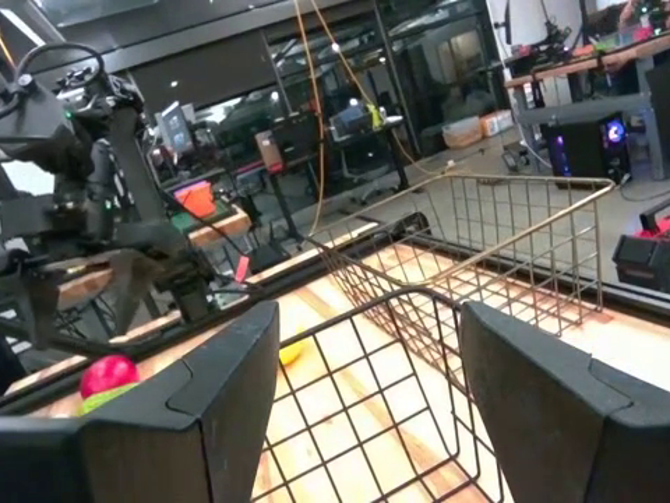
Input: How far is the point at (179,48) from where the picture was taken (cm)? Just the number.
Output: 379.8
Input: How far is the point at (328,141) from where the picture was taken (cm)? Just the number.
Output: 402.6
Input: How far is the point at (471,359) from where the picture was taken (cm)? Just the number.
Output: 10.0
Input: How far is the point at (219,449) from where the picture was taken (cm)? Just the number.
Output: 6.6
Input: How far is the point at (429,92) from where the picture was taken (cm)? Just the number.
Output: 429.8
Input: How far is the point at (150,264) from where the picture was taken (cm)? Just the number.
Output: 44.5
